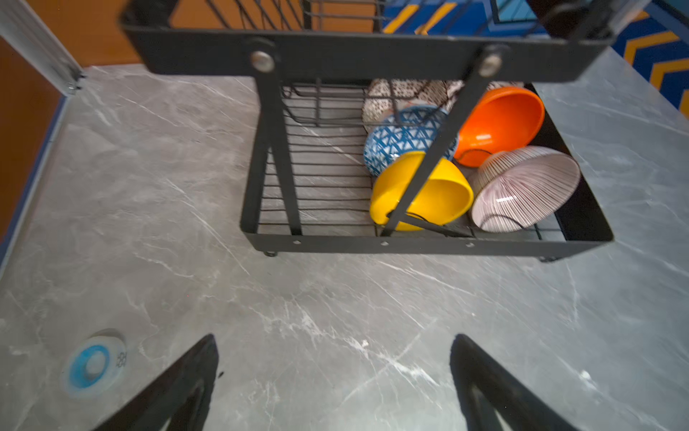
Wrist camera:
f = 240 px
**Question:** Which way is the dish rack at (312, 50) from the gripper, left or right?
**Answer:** left

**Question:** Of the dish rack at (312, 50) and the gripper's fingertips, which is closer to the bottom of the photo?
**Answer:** the gripper's fingertips

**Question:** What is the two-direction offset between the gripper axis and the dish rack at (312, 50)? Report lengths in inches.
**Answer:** left: 0.4 inches, up: 3.9 inches

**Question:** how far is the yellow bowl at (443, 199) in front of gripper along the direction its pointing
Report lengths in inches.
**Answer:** 7.9 inches

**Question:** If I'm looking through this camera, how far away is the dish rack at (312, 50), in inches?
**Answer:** 3.9 inches

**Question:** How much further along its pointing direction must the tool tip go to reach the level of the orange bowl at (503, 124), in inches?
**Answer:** 11.9 inches

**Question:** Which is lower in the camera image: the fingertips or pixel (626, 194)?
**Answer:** the fingertips

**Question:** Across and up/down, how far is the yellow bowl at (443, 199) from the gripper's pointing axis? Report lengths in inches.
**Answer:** right: 5.0 inches, down: 1.2 inches

